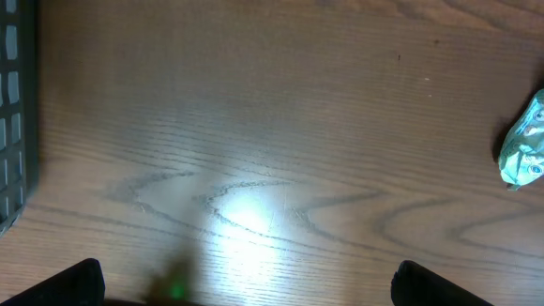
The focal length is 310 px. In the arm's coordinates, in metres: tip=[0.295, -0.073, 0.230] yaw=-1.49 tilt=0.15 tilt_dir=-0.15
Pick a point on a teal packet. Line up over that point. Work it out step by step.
Teal packet: pixel (521, 151)
Going straight down, the gripper lands at: (238, 132)
Error right in the picture ≈ 0.280 m
Error up in the picture ≈ -0.009 m
Picture right, in the arm's axes = (cos(yaw), sin(yaw)) = (cos(-1.49), sin(-1.49)) = (0.081, -0.997)
Picture up, in the arm's axes = (-sin(yaw), cos(yaw)) = (0.997, 0.081)
Move = error right × picture right + error up × picture up = 0.280 × (0.081, -0.997) + (-0.009) × (0.997, 0.081) = (0.014, -0.280) m
Target = tip + move = (0.295, -0.073) + (0.014, -0.280) = (0.309, -0.353) m
Distance to move = √(0.014² + (-0.280)²) = 0.280 m
Already lined up (within 0.02 m)? 0.280 ≥ 0.02, so no
